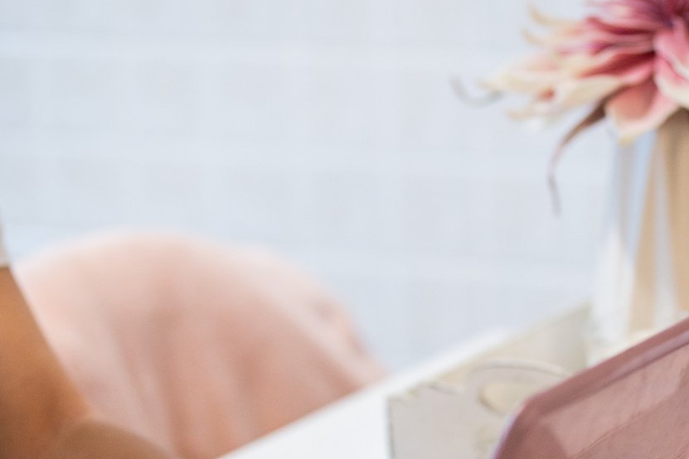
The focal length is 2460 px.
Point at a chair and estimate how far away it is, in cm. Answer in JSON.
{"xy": [191, 338], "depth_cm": 230.5}
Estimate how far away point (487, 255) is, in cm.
275.9
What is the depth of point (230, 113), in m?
2.92
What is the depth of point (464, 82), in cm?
269.9
